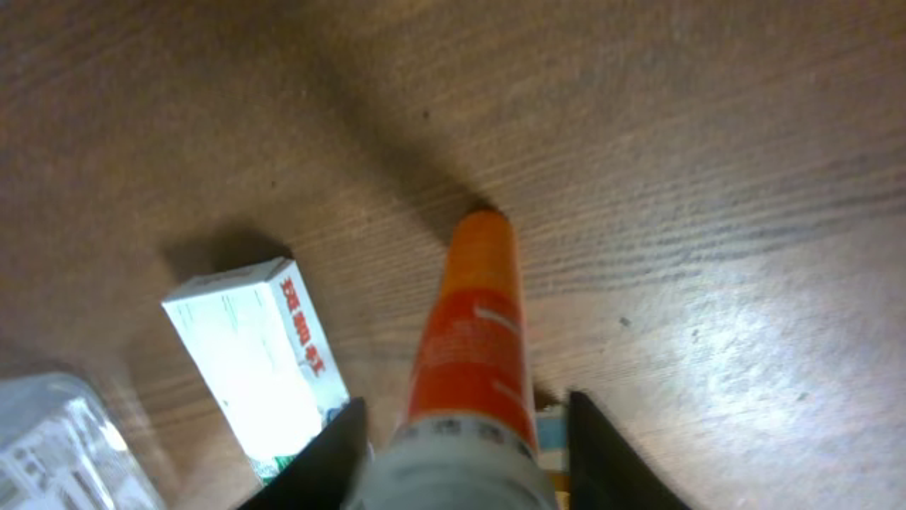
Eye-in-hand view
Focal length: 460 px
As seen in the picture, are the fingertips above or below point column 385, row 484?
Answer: above
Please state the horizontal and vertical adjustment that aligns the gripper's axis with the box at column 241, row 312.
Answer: 8.5 cm left; 2.8 cm down
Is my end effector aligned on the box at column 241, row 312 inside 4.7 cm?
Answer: no
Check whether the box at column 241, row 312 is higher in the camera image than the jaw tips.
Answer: yes
